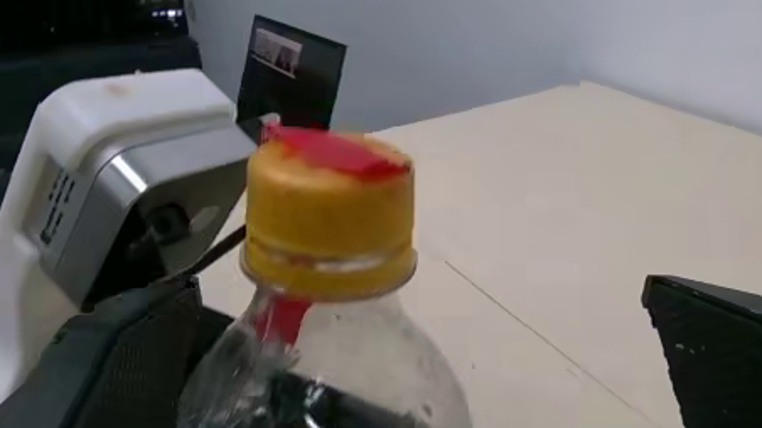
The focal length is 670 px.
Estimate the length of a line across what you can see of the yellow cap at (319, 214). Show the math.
Physical span ≈ 2.9 cm
Edge pixels: (244, 210), (414, 221)
Span in pixels = √((414 − 244)² + (221 − 210)²) = 170 px
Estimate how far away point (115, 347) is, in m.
0.072
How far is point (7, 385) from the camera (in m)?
0.159
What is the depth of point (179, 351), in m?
0.094
